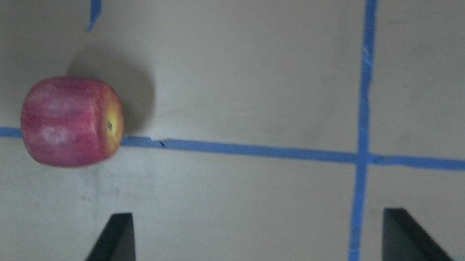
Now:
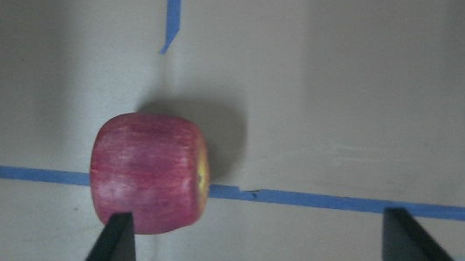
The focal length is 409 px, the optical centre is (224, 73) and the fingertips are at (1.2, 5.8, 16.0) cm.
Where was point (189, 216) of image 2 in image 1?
[98, 152]
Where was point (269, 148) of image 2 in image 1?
[173, 106]
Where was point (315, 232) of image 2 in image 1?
[210, 172]
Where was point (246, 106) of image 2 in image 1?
[154, 73]
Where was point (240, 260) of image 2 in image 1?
[153, 196]
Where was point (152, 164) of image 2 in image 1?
[67, 111]
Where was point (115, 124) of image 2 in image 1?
[42, 83]
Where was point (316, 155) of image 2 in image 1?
[209, 110]
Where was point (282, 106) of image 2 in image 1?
[182, 72]
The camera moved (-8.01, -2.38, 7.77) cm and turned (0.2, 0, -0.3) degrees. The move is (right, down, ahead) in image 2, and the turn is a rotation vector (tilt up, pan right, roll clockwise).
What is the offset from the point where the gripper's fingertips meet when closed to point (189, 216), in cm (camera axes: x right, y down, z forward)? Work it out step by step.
In image 1: (98, 152)
Lens distortion: small
With the camera's turn undone = (98, 152) rotated by (-0.2, 0, 0.3) degrees = (97, 153)
Disparity in x = 97 - 189 = -92 px
Pixels from centre = 97 - 224 = -127 px
Depth = (focal length · move right - pixels from centre · move ahead) / disparity = (409 · (-8.01) - (-127) · 7.77) / (-92) = (-3276.09 - (-986.79)) / (-92) = -2289.3 / (-92) = 24.9 cm
Right of the camera = (x - centre x) · depth / focal length = (189 - 224) · 24.9 / 409 = -2.1 cm
Down from the camera = (y - centre y) · depth / focal length = (216 - 73) · 24.9 / 409 = 8.7 cm
From the fingertips = (right, down, depth) - fingertips = (-2.1, 8.7, 24.9) - (1.2, 5.8, 16.0) = (-3.3, 2.9, 8.9) cm
Would closing now pinch that exact spot? no
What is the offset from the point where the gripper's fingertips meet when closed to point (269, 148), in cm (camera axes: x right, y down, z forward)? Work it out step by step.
In image 1: (173, 106)
Lens distortion: small
With the camera's turn undone = (173, 106) rotated by (-0.2, 0, 0.3) degrees = (173, 107)
Disparity in x = 173 - 269 = -96 px
Pixels from centre = 173 - 224 = -51 px
Depth = (focal length · move right - pixels from centre · move ahead) / disparity = (409 · (-8.01) - (-51) · 7.77) / (-96) = (-3276.09 - (-396.27)) / (-96) = -2879.82 / (-96) = 30.0 cm
Right of the camera = (x - centre x) · depth / focal length = (269 - 224) · 30.0 / 409 = 3.3 cm
Down from the camera = (y - centre y) · depth / focal length = (148 - 73) · 30.0 / 409 = 5.5 cm
From the fingertips = (right, down, depth) - fingertips = (3.3, 5.5, 30.0) - (1.2, 5.8, 16.0) = (2.1, -0.3, 14.0) cm
Would closing now pinch that exact spot? no
